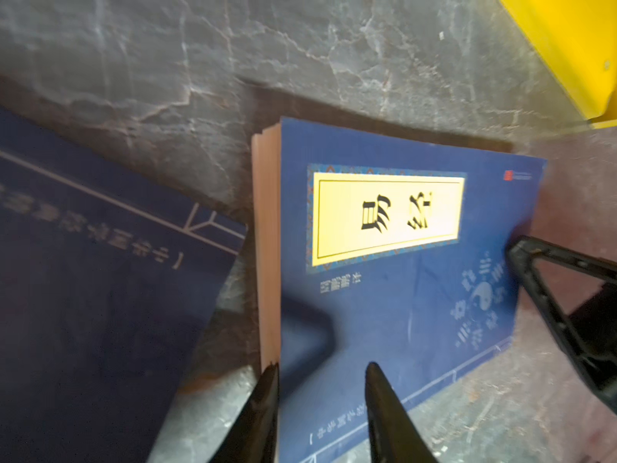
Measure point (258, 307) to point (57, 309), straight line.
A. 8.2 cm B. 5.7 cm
B.
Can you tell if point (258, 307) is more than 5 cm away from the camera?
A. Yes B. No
A.
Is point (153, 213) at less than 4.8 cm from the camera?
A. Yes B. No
B.
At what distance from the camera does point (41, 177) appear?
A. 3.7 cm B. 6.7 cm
B.
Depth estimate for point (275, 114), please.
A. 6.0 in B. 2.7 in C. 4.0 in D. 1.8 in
C.
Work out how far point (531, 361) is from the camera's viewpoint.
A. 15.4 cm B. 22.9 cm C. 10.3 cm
B.
